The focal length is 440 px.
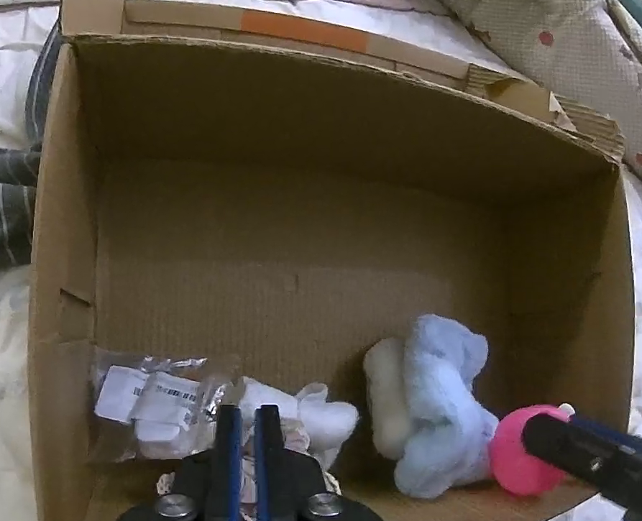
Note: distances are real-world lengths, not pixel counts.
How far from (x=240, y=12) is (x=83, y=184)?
0.652 ft

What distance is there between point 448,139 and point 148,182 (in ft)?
0.510

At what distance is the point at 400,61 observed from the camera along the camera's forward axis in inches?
13.31

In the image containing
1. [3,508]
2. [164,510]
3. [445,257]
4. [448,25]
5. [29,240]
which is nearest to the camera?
[164,510]

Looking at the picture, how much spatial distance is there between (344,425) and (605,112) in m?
0.626

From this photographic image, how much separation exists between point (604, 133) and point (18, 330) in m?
0.370

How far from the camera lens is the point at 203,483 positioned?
0.082 m

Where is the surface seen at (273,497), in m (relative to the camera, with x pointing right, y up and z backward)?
(-0.008, -0.047, -0.078)

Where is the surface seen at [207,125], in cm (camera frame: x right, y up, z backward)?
(-5.0, 6.2, -19.0)

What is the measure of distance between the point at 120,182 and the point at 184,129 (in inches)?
2.01

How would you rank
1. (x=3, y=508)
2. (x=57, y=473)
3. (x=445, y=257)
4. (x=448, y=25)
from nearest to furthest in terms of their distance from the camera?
(x=57, y=473)
(x=3, y=508)
(x=445, y=257)
(x=448, y=25)

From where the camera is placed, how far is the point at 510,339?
0.290 m

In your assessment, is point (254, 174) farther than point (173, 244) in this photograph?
Yes

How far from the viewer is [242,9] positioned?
0.936ft

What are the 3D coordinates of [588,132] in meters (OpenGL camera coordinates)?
(0.177, 0.085, -0.243)

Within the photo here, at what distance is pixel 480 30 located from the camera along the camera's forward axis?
61.0 cm

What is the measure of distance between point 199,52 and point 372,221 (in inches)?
6.05

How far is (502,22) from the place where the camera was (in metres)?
0.578

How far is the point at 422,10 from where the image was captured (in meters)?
0.604

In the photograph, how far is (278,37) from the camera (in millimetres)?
301

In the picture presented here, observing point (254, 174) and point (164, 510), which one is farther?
point (254, 174)

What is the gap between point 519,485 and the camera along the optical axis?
0.172 metres

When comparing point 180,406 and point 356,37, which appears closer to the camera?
point 180,406
